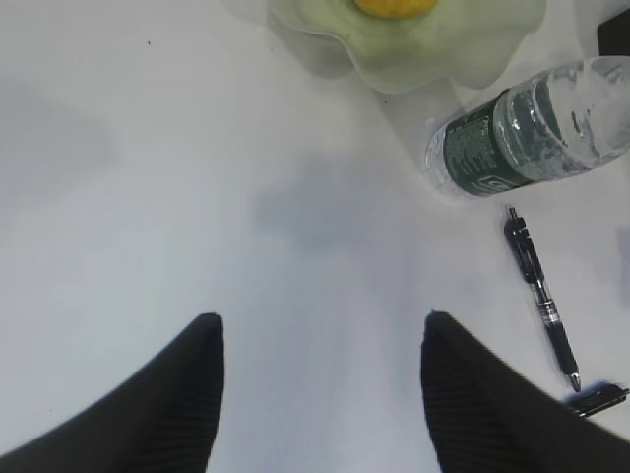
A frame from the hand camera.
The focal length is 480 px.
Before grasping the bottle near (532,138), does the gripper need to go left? No
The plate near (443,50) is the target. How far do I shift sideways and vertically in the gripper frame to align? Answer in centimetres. The in-plane displacement from the gripper axis to the plate near (443,50) amounts to 8.9 cm to the right and 6.1 cm up.
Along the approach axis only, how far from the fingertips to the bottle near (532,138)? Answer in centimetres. The bottle near (532,138): 16.1 cm.
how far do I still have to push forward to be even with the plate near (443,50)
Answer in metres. Estimated 0.276 m.
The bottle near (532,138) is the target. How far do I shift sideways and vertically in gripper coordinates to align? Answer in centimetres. The gripper should go 11.3 cm to the right and 2.0 cm up.
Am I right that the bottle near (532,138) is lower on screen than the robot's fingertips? No.
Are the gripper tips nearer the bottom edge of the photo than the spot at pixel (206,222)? Yes.
